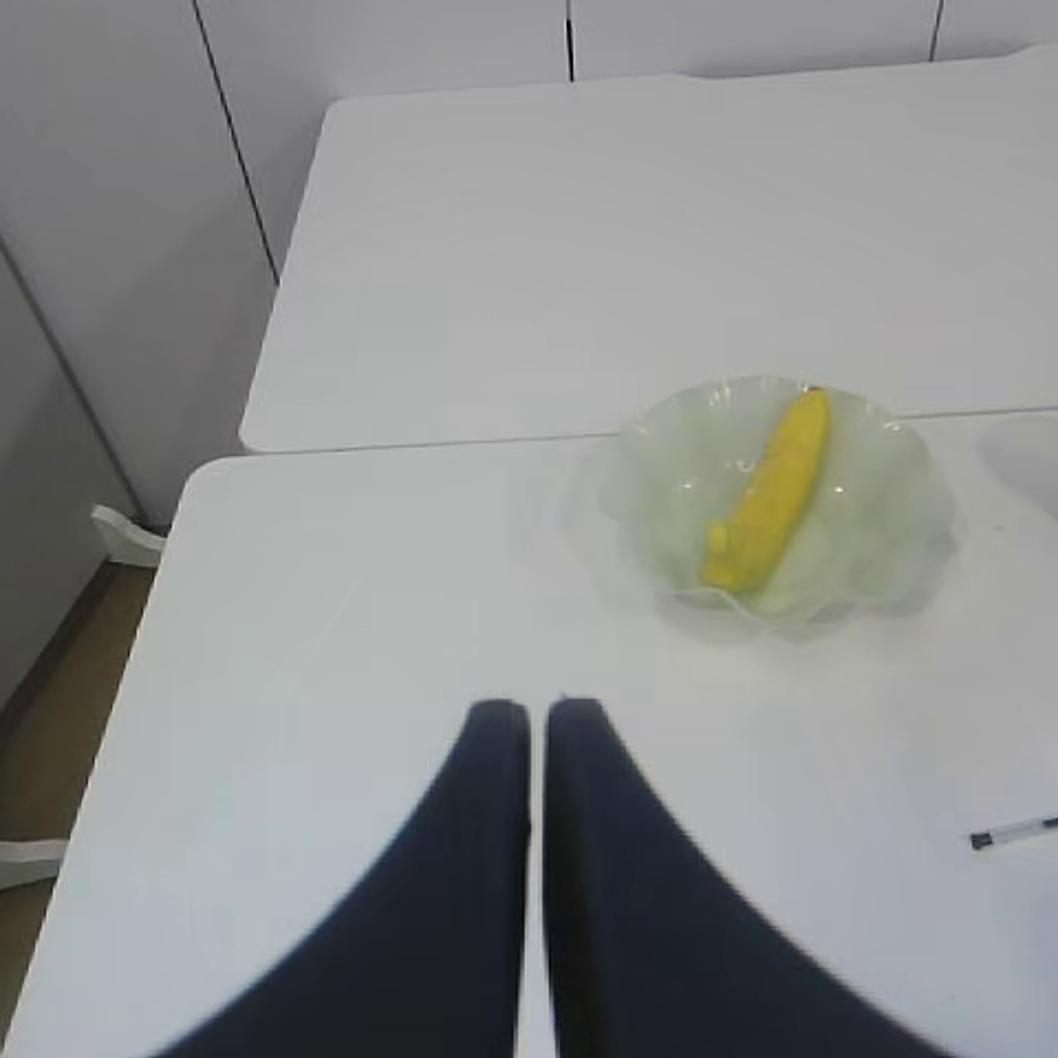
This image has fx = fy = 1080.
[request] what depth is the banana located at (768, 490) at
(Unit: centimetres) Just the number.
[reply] 70.1
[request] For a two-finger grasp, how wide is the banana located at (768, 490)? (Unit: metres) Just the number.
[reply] 0.041
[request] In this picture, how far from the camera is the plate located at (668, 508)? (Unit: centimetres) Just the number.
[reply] 73.8
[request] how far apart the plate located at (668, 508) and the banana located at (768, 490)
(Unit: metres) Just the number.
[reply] 0.070
